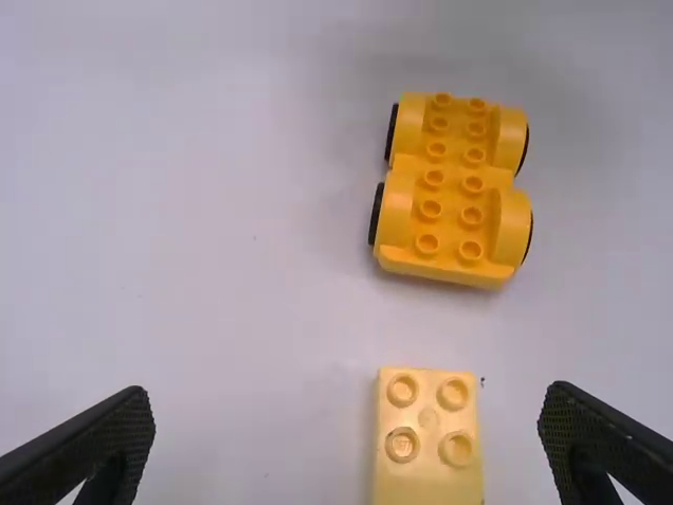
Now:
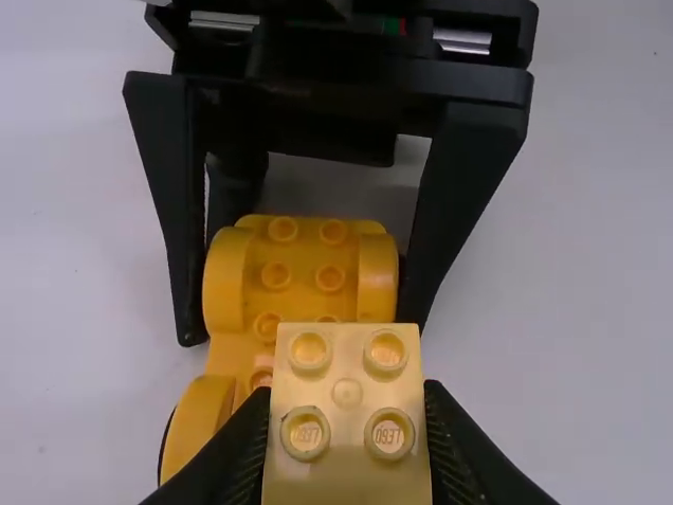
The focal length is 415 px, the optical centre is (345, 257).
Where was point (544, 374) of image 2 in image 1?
[601, 208]
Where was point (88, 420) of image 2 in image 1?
[282, 229]
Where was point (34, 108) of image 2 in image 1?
[195, 37]
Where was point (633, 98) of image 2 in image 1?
[656, 40]
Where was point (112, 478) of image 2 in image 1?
[307, 261]
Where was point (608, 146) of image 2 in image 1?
[638, 71]
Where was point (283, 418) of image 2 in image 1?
moved
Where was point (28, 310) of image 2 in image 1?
[222, 164]
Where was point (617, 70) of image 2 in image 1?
[643, 20]
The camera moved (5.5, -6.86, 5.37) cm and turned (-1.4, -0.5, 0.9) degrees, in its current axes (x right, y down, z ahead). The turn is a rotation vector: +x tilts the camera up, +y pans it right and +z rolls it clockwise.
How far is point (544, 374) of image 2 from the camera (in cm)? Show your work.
Match in image 1: (601, 208)
Lens distortion: small
Without the rotation = (601, 208) rotated by (1.4, 0.5, -0.9) degrees = (606, 193)
Disparity in y = 193 - 374 = -181 px
Pixels from centre = 193 - 257 = -64 px
Depth = (focal length * move down - pixels from centre * move ahead) / disparity = (415 * (-6.86) - (-64) * 5.37) / (-181) = (-2846.9 - (-343.68)) / (-181) = -2503.22 / (-181) = 13.8 cm
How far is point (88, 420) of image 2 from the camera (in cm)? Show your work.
Match in image 1: (282, 229)
Lens distortion: small
Without the rotation = (282, 229) rotated by (1.4, 0.5, -0.9) degrees = (285, 220)
Disparity in y = 220 - 420 = -200 px
Pixels from centre = 220 - 257 = -37 px
Depth = (focal length * move down - pixels from centre * move ahead) / disparity = (415 * (-6.86) - (-37) * 5.37) / (-200) = (-2846.9 - (-198.69)) / (-200) = -2648.21 / (-200) = 13.2 cm
